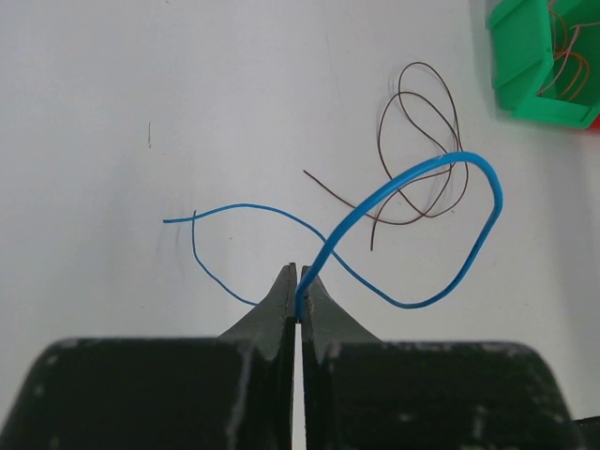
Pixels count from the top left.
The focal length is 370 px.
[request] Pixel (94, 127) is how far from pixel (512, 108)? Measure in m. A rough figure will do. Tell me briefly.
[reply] Going straight from pixel (512, 108) to pixel (94, 127) covers 0.47 meters.
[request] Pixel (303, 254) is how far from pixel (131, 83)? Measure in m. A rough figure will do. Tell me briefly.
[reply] Going straight from pixel (131, 83) to pixel (303, 254) covers 0.23 meters.
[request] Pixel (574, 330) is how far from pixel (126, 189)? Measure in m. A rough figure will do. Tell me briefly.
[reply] Going straight from pixel (126, 189) to pixel (574, 330) covers 0.54 meters.
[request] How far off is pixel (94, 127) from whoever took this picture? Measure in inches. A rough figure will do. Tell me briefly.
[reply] Pixel (94, 127) lies at roughly 13 inches from the camera.
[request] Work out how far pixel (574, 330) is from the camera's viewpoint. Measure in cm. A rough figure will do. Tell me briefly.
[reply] Pixel (574, 330) appears at a camera distance of 45 centimeters.
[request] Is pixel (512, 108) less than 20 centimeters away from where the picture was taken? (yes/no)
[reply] no
